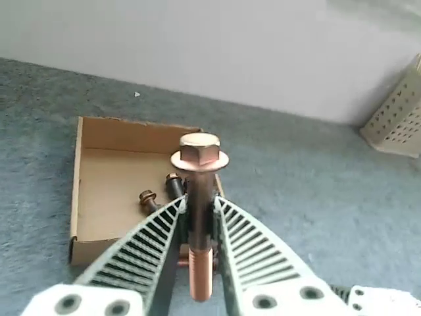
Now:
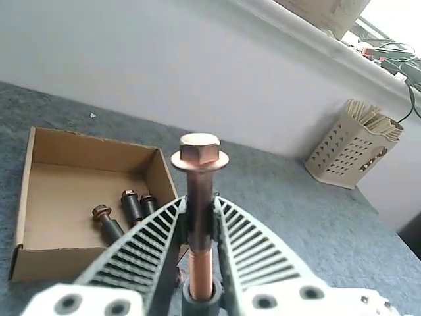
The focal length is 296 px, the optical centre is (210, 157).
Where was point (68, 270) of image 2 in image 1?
hidden
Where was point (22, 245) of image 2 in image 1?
[76, 237]
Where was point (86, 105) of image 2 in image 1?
[130, 84]
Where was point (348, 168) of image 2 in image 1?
[412, 135]
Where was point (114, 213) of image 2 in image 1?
[159, 198]
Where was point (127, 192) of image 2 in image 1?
[171, 176]
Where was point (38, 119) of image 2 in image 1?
[87, 103]
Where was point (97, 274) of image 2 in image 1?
on the gripper
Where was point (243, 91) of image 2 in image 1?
[292, 57]
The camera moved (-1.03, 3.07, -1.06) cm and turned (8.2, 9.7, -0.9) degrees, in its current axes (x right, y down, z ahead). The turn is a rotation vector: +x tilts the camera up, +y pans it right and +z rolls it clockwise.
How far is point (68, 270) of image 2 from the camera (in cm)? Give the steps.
In image 1: hidden, so can't triangulate
Depth ≈ 25.5 cm
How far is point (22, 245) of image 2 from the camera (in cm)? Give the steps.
In image 1: (76, 237)
Lens distortion: small
Corrected for the turn = (76, 237) rotated by (-8.2, -9.7, 0.9) degrees = (-2, 293)
Disparity in y = 293 − 245 = 48 px
Pixels from centre = 293 − 157 = 136 px
Depth = (focal length × move down − pixels from centre × move ahead) / disparity = (296 × 3.07 − 136 × (-1.06)) / 48 = (908.72 − (-144.16)) / 48 = 1052.88 / 48 = 21.9 cm
